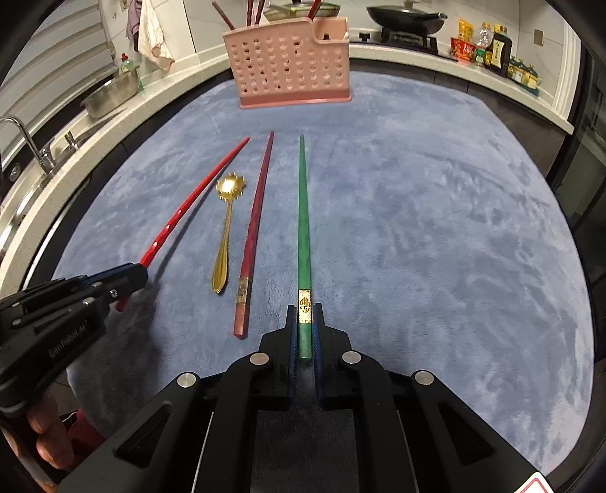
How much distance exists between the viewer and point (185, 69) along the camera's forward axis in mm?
600

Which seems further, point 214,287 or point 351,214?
point 351,214

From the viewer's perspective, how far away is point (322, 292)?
15.0cm

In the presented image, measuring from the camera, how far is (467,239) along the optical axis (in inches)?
6.17

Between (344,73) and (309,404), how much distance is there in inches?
15.62

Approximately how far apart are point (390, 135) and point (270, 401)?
0.944 ft

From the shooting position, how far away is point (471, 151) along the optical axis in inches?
8.81

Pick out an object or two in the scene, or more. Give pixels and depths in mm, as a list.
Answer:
- green chopstick (303,212): 187 mm

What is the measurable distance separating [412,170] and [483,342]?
169 millimetres

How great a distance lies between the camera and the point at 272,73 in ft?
0.913

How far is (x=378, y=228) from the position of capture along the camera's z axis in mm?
172

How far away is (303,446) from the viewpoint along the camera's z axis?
0.098 meters

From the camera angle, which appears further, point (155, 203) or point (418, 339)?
point (155, 203)

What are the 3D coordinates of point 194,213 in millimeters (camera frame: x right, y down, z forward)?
(-104, -39, 204)

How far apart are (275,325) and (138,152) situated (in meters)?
0.417

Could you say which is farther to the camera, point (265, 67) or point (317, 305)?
point (265, 67)

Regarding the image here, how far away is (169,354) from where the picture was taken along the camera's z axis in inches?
5.30

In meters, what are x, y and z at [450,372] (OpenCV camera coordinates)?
(0.088, 0.071, 0.109)
